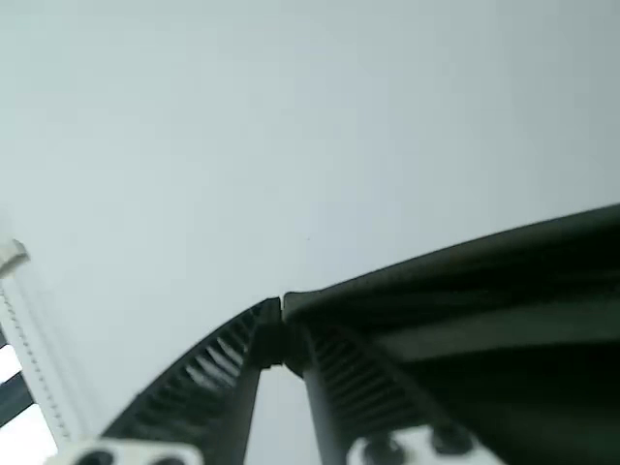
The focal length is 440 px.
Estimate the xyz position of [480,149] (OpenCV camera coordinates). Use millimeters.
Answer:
(110, -54, 281)

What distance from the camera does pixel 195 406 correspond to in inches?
3.45

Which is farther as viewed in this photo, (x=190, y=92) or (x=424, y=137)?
(x=190, y=92)

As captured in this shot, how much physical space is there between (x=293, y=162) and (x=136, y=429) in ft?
0.802

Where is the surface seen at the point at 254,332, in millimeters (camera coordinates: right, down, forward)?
(-14, 26, 114)

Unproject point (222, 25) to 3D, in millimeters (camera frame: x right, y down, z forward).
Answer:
(-65, -156, 329)

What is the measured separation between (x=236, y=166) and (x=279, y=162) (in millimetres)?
32

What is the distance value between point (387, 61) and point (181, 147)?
16.1 centimetres

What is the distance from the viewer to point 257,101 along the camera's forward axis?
12.50 inches

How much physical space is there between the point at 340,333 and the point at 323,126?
0.706 feet

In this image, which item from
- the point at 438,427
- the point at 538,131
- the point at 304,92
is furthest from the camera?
the point at 304,92

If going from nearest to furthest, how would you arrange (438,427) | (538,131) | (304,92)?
(438,427)
(538,131)
(304,92)

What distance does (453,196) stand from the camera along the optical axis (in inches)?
11.10

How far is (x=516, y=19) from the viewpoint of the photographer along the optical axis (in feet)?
0.923

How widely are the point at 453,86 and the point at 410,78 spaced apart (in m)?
0.029

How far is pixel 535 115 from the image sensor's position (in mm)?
275

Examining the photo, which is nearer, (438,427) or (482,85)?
(438,427)

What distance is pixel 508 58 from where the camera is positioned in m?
0.281

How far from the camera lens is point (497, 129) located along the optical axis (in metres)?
0.279

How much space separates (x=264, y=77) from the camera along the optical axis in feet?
1.041

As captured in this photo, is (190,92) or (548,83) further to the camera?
(190,92)

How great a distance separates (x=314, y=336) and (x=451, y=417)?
4.2 cm

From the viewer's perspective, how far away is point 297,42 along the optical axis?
314mm
